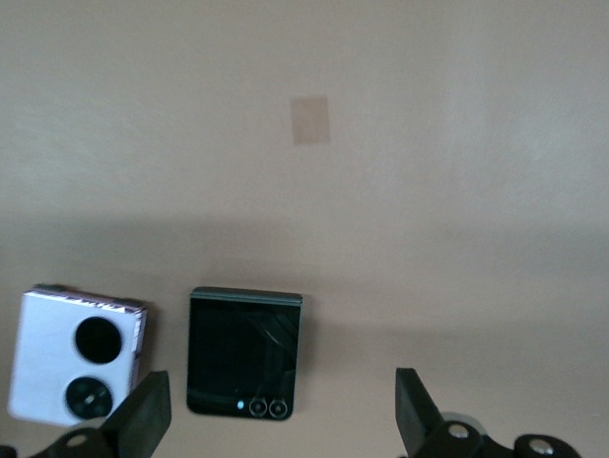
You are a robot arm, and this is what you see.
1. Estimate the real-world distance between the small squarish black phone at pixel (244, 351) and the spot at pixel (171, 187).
0.116m.
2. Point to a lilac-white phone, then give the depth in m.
(77, 357), 0.247m
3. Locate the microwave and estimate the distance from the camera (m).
I don't see a microwave.
